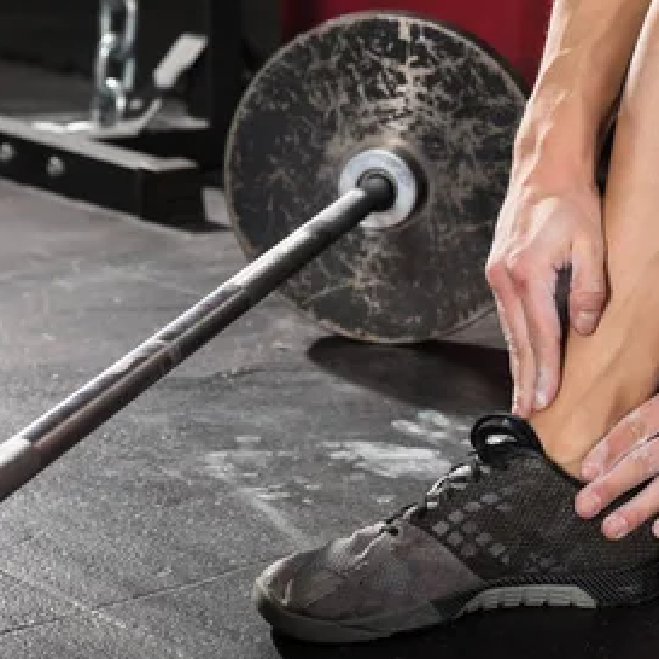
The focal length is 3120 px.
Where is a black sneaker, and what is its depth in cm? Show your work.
Position in the image: (464, 551)
Edges: (257, 599), (648, 532)
Size in pixels = √((648 − 257)² + (599 − 532)²) = 397 px
Real size ≈ 34.1 cm
Depth = focal length × real size / size in pixels = 3120 × 34.1 / 397 = 268.0 cm
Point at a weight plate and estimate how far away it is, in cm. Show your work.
Position in the image: (404, 119)
Edges: (365, 13), (394, 341)
Size in pixels = √((394 − 365)² + (341 − 13)²) = 329 px
Real size ≈ 37.0 cm
Depth = focal length × real size / size in pixels = 3120 × 37.0 / 329 = 350.9 cm
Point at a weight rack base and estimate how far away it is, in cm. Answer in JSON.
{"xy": [66, 160], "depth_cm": 446.9}
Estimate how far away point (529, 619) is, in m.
2.73
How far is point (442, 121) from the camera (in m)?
3.46
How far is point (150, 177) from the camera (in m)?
4.31
